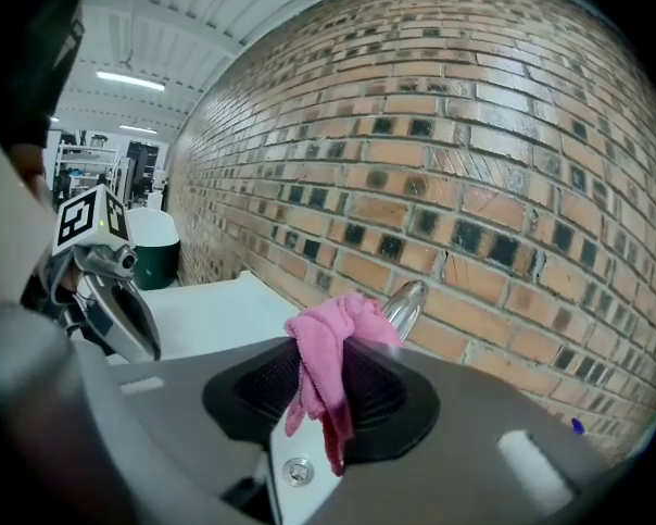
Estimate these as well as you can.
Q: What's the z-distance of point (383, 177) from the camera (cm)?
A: 28.3 cm
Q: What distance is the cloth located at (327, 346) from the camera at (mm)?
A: 100 mm
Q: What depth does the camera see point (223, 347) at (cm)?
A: 29.9 cm
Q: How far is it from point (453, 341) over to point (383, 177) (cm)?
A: 32.4 cm
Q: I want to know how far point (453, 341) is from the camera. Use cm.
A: 23.2 cm
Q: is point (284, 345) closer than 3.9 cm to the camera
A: no
